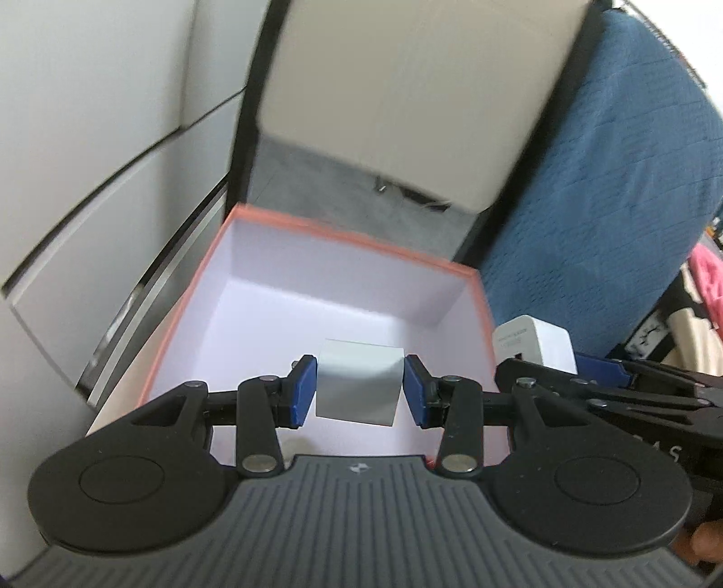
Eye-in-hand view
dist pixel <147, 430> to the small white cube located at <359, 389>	10 centimeters.
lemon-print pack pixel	Not visible.
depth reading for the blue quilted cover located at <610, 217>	35 centimeters.
